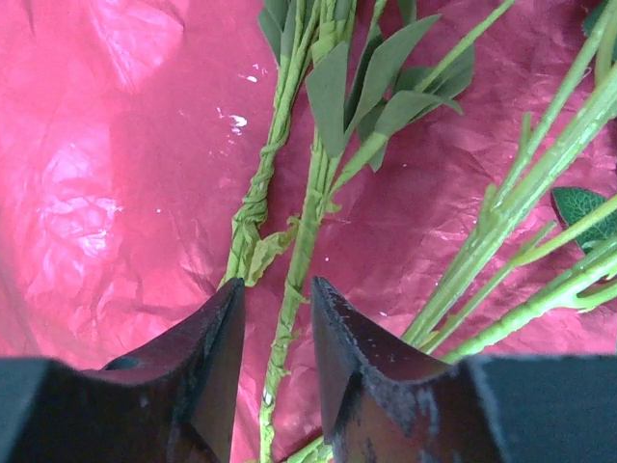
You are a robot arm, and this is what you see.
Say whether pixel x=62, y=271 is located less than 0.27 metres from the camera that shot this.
Yes.

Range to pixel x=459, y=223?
0.153 metres.

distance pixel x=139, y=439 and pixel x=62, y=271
0.168 metres.

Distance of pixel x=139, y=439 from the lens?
0.049 metres.

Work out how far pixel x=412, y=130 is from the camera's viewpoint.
0.150 metres.

